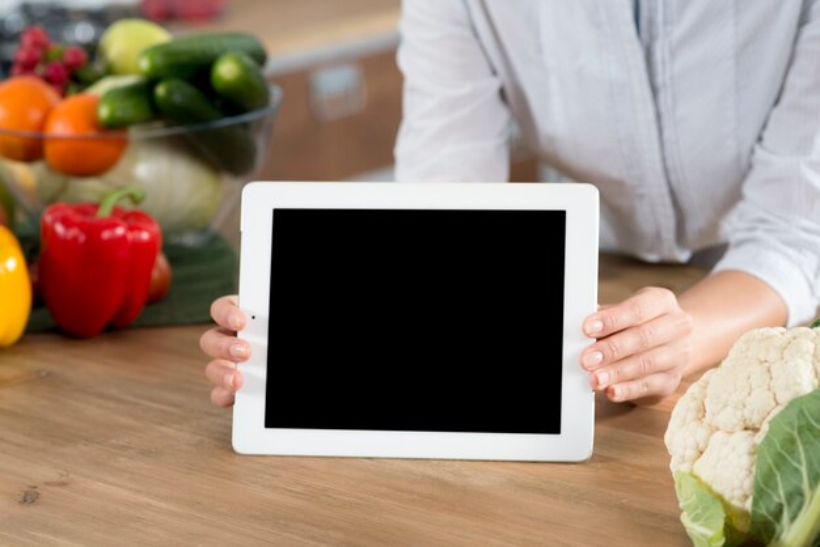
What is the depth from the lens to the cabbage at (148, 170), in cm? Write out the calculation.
Edge pixels: (62, 178), (215, 216)
True size parallel to the image plane ~ 14.0 cm
Size in pixels = sqrt((215 - 62)**2 + (216 - 178)**2) = 158 px
Focal length ~ 1750 px
Distance = focal length * true size / size in pixels = 1750 * 14.0 / 158 = 155.1 cm
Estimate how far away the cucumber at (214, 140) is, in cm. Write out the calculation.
Edge pixels: (153, 94), (257, 157)
True size parallel to the image plane ~ 10.9 cm
Size in pixels = sqrt((257 - 153)**2 + (157 - 94)**2) = 122 px
Distance = focal length * true size / size in pixels = 1750 * 10.9 / 122 = 156.4 cm
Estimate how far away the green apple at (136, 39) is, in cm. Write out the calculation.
Edge pixels: (156, 24), (111, 72)
True size parallel to the image plane ~ 6.2 cm
Size in pixels = sqrt((156 - 111)**2 + (72 - 24)**2) = 66 px
Distance = focal length * true size / size in pixels = 1750 * 6.2 / 66 = 164.4 cm
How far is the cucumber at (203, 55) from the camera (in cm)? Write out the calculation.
Edge pixels: (138, 66), (263, 44)
True size parallel to the image plane ~ 11.2 cm
Size in pixels = sqrt((263 - 138)**2 + (66 - 44)**2) = 127 px
Distance = focal length * true size / size in pixels = 1750 * 11.2 / 127 = 154.3 cm
